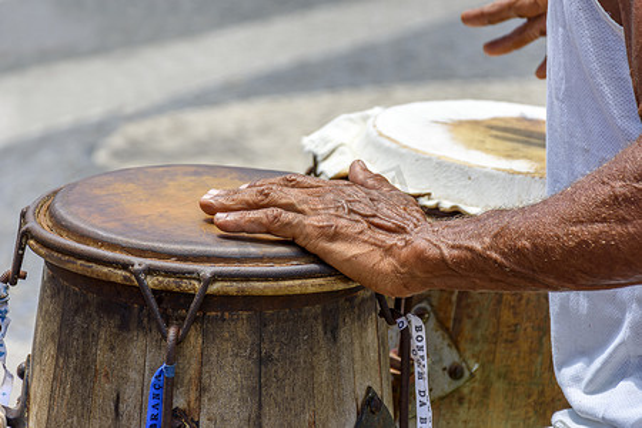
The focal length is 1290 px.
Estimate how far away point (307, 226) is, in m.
1.074
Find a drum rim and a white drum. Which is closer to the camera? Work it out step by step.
Drum rim: pixel (167, 267), depth ~ 101.9 cm
White drum: pixel (442, 151), depth ~ 139.0 cm
Comparison: 101.9 < 139.0
Answer: drum rim
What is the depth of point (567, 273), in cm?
99.6
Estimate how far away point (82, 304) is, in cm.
108.2
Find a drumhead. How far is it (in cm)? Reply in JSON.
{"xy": [169, 234], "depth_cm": 106.5}
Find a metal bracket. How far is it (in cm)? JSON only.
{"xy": [438, 354], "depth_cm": 137.4}
